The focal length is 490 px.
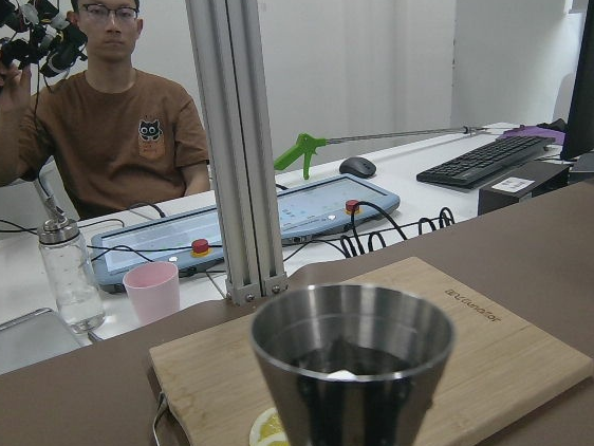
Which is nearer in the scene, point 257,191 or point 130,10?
point 257,191

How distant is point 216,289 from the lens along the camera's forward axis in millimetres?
813

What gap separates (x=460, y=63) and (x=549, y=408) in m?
2.137

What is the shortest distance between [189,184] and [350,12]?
1.692 meters

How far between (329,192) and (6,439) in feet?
2.632

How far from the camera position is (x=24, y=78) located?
3.531 feet

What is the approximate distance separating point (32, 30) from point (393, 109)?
195.0 cm

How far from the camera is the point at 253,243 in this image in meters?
0.542

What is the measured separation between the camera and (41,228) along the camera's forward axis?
2.233 feet

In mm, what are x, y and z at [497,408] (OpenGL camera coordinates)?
(154, -143, -374)

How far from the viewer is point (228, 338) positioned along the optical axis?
19.06 inches

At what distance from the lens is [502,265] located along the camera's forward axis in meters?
0.603

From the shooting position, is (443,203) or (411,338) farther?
(443,203)

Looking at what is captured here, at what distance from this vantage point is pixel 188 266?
2.739ft

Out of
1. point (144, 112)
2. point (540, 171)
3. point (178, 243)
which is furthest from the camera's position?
point (144, 112)

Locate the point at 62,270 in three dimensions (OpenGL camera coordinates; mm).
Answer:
(-323, -65, -686)

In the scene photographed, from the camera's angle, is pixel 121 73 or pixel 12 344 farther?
pixel 121 73

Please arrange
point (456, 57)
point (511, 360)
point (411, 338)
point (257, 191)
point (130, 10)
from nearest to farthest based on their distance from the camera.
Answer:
point (411, 338)
point (511, 360)
point (257, 191)
point (130, 10)
point (456, 57)

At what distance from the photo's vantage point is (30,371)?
49.1 cm

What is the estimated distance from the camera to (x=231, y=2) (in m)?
0.455

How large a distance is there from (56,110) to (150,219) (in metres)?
0.484

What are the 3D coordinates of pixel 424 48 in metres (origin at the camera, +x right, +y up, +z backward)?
(0.612, 0.840, -2.352)

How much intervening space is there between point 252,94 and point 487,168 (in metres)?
0.830
